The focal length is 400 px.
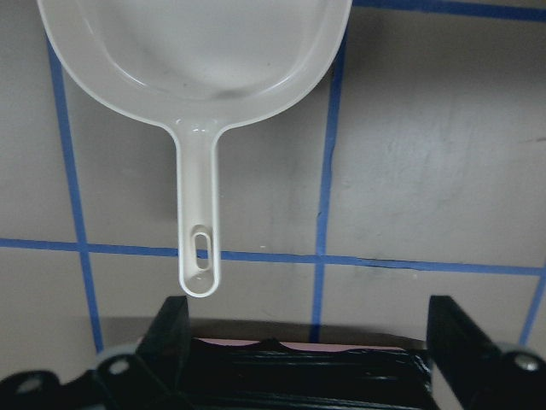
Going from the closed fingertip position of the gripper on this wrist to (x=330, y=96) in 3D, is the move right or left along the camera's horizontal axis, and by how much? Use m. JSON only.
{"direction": "right", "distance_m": 0.032}

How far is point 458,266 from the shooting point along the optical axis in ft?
1.346

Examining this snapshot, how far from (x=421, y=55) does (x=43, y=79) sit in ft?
1.050

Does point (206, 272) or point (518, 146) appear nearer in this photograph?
point (206, 272)

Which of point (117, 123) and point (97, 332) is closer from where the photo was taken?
point (117, 123)

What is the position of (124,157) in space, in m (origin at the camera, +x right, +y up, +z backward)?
(-0.142, 0.042, -0.364)

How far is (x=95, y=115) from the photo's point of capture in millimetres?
350

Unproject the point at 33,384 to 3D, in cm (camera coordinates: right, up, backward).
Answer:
(-5.5, -4.0, -8.8)

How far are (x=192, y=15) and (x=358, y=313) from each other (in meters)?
0.329

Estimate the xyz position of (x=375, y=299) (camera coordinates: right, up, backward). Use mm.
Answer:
(102, -101, -424)

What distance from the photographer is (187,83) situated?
0.337 meters

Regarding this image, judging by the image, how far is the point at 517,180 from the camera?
1.235ft

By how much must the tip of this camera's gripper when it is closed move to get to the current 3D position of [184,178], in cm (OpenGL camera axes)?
(-8.1, 5.7, -13.2)

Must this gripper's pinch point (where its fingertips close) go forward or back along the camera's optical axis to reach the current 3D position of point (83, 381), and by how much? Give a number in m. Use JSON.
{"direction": "back", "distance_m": 0.060}

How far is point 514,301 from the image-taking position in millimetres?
428

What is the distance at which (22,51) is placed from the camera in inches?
12.98

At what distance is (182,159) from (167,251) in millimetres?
142

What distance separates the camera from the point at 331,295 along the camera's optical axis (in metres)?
0.421

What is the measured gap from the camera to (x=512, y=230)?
0.396 m

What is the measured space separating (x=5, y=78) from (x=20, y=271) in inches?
7.53

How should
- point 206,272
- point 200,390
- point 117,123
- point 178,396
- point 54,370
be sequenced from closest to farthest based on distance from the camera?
point 178,396 < point 206,272 < point 117,123 < point 200,390 < point 54,370

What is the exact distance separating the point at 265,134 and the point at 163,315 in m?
0.252

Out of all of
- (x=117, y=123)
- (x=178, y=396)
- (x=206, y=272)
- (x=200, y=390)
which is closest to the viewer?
(x=178, y=396)

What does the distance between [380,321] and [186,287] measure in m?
0.236

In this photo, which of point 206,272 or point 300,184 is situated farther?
point 300,184

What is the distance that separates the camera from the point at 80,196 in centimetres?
37.7

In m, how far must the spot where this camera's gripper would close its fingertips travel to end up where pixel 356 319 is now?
0.297
